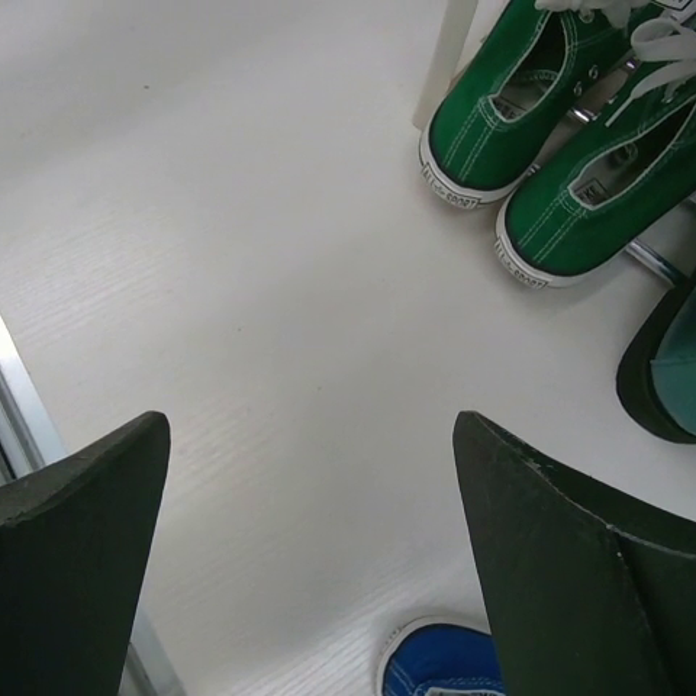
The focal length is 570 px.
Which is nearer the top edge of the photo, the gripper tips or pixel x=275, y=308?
Pixel x=275, y=308.
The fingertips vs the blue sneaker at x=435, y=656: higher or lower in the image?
Higher.
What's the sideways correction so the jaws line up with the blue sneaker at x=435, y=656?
Right: 5.7 centimetres.
